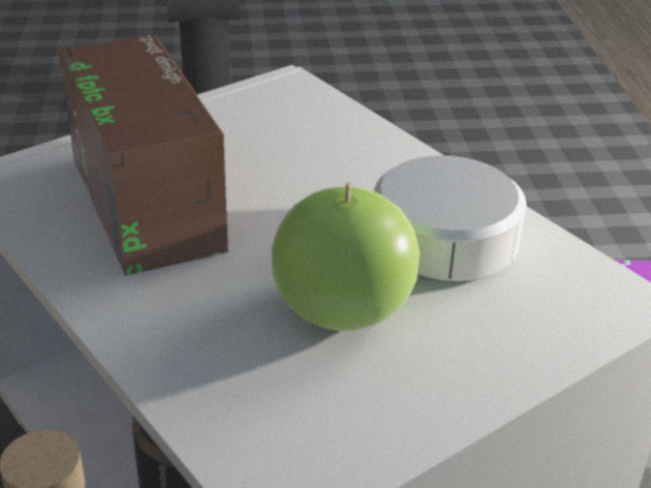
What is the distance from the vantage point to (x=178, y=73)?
58.8 centimetres

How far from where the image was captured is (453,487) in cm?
47.6

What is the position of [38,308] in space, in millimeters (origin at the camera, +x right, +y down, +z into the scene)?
(-207, 46, 726)

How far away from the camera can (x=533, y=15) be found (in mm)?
1319

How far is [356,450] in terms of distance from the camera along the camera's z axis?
18.12 inches

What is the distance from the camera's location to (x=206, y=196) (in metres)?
0.55

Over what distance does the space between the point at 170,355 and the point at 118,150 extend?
0.354 feet

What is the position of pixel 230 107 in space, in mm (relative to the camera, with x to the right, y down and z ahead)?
(-68, -97, 720)

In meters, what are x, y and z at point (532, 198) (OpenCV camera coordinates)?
(0.195, -0.043, 0.969)

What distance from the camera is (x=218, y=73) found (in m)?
0.99

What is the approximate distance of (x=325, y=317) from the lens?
0.50 m

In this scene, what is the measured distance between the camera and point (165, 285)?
554 millimetres

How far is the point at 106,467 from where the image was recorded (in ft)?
2.21
